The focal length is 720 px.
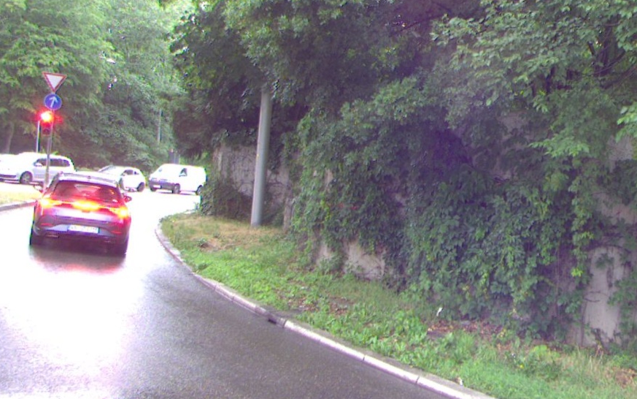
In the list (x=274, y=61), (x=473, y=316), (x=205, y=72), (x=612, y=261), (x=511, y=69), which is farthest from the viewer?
(x=205, y=72)

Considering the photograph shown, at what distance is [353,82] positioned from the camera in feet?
35.7

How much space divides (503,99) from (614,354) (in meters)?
3.51

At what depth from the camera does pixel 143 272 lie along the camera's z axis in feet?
45.4

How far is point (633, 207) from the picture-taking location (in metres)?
8.78

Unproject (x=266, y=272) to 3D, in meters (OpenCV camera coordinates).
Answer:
(-0.93, 1.34, 13.97)

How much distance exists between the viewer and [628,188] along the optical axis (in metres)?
8.21

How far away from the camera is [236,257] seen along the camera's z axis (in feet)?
52.2

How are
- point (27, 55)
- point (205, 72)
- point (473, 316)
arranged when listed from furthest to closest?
point (27, 55)
point (205, 72)
point (473, 316)

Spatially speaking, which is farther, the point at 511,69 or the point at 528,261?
the point at 528,261

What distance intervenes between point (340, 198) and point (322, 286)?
96.2 inches

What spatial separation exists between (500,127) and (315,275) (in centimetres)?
525

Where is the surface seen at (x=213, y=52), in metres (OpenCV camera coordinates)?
(-2.92, -4.09, 21.96)

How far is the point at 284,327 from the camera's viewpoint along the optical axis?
32.6 ft

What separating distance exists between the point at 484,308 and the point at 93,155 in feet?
200

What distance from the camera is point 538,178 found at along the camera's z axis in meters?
8.93

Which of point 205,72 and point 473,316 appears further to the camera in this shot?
point 205,72

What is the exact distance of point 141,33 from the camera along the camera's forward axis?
71398 millimetres

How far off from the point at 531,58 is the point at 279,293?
21.5 feet

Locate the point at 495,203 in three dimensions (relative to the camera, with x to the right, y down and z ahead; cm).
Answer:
(230, 5, 911)

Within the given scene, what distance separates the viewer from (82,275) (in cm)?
1217

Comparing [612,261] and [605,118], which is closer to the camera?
[605,118]

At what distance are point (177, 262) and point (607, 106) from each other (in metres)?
10.5
